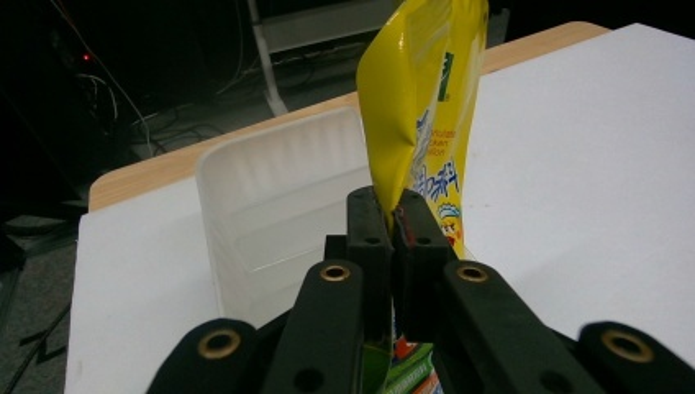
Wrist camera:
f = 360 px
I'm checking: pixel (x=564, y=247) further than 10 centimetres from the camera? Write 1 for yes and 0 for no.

1

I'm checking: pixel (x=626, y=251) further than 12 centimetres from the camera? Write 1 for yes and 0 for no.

1

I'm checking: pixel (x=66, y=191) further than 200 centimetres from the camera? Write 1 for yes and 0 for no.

0

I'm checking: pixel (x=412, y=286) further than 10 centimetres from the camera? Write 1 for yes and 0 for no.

0

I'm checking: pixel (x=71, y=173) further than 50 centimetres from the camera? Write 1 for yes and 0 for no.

1

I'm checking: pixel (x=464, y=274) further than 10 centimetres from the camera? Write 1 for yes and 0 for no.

0

